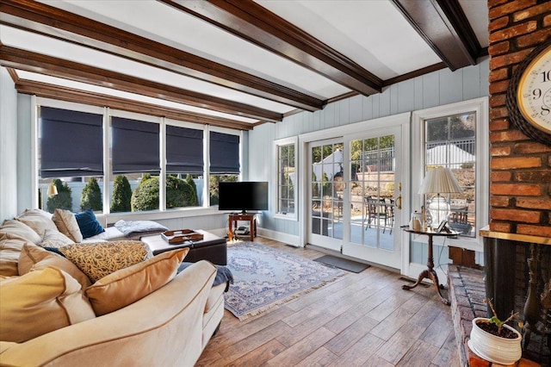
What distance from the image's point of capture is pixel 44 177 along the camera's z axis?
3.87 m

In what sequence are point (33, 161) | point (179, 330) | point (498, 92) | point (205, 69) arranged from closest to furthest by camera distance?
point (179, 330), point (498, 92), point (205, 69), point (33, 161)

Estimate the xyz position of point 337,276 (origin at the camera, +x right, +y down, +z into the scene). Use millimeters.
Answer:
(806, 1224, 3326)

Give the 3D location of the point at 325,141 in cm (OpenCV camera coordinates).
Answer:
(88, -75, 454)

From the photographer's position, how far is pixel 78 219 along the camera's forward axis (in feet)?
11.4

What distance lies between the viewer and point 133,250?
1.49 m

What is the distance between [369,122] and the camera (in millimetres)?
3740

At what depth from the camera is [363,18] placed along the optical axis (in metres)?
2.19

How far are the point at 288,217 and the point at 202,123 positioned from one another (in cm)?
276

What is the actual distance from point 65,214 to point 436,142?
4.61 meters

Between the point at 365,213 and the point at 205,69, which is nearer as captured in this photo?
the point at 205,69

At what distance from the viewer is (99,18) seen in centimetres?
218

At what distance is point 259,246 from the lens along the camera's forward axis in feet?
15.8

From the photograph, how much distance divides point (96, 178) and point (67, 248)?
360cm

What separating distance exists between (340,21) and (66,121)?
432cm

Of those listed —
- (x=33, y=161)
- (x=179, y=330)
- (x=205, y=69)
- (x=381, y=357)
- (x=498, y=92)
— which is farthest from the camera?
(x=33, y=161)

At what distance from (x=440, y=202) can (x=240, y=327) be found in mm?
2682

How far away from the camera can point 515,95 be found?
1.44 meters

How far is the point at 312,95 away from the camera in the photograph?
4160mm

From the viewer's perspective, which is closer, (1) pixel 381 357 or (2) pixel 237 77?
(1) pixel 381 357

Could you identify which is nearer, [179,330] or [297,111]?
[179,330]

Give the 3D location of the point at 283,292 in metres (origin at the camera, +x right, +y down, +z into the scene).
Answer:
(0.09, 1.23, 2.86)

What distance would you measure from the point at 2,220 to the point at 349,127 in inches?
176
